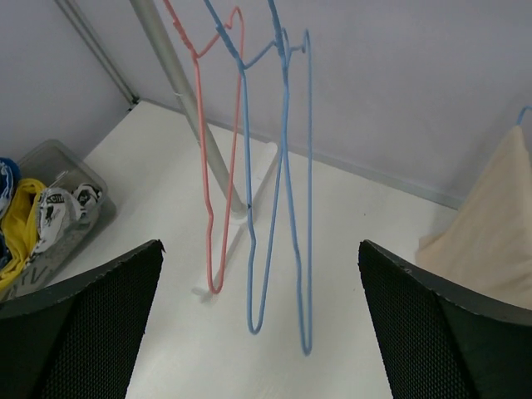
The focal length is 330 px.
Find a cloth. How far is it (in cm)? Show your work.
Position in the image: (19, 222)
Edges: (12, 280), (26, 179)
Size in the image = sqrt((26 - 12)^2 + (280 - 179)^2) = 102 px
True size ≈ 19.2 cm
Depth = focal length * true size / size in the image = 330 * 19.2 / 102 = 62.1 cm
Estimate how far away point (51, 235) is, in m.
0.591
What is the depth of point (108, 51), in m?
0.860
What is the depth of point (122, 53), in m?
0.829
